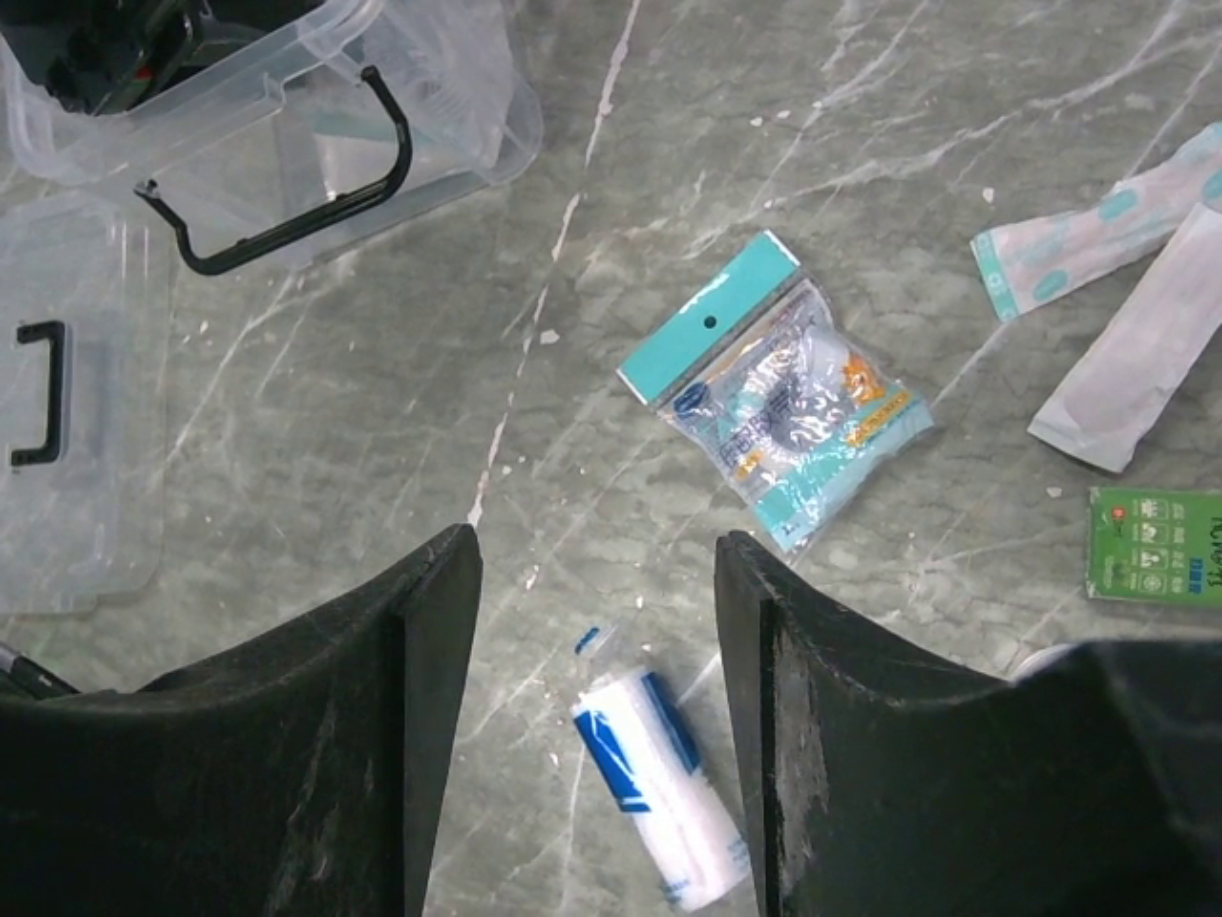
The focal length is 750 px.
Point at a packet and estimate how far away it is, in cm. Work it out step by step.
Position in the image: (749, 371)
Edge pixels: (691, 299), (862, 485)
Span in pixels = sqrt((862 - 691)**2 + (485 - 299)**2) = 253 px
Actual span ~ 9.5 cm
Depth = focal length * actual span / span in pixels = 750 * 9.5 / 253 = 28.2 cm
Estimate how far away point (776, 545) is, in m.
0.283
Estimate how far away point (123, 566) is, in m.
0.401
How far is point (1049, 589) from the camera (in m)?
0.250
